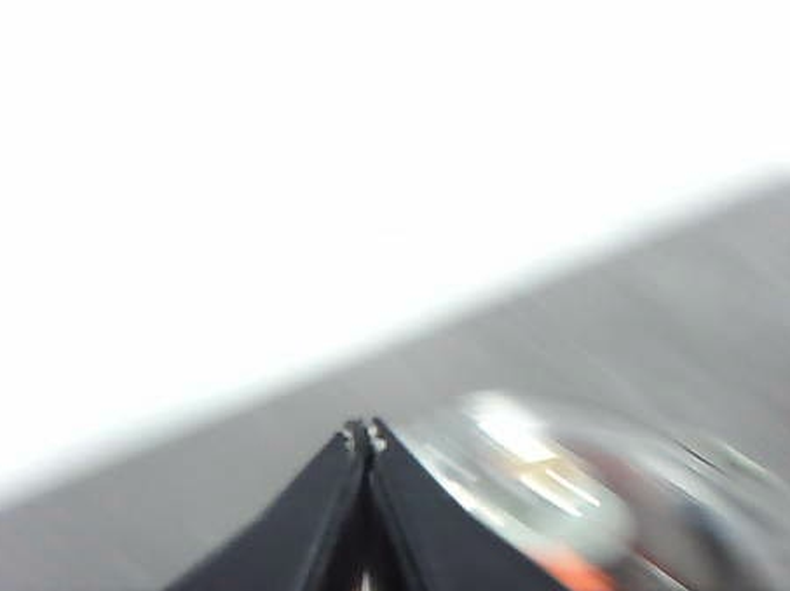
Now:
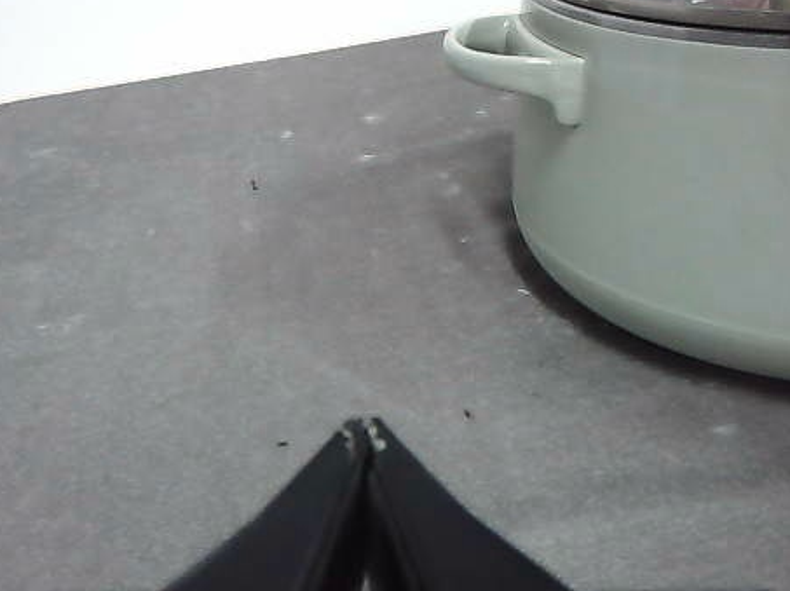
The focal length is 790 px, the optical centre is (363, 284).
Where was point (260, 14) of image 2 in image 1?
[85, 414]
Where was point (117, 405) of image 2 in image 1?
out of view
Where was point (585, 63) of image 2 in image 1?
out of view
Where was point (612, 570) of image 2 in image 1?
out of view
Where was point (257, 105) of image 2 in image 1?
[102, 527]
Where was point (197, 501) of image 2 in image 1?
out of view
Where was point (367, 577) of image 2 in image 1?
on the gripper
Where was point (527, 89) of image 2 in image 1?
out of view
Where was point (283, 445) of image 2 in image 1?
out of view
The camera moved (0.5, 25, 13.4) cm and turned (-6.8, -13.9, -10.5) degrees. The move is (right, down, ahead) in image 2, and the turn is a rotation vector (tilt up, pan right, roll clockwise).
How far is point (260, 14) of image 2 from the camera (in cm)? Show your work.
Match in image 1: (85, 414)
Lens distortion: small
With the camera's turn undone = (85, 414) rotated by (6.8, 13.9, 10.5) degrees = (279, 282)
Parallax in y = 282 - 14 = 268 px
Pixels from centre = 282 - 284 = -2 px
Depth = (focal length × move down - pixels from centre × move ahead) / parallax = (790 × 25 - (-2) × 13.4) / 268 = (19750 - (-26.8)) / 268 = 19776.8 / 268 = 73.8 cm
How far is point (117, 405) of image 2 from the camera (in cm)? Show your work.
Match in image 1: out of view, so can't triangulate
Depth ≈ 34.0 cm
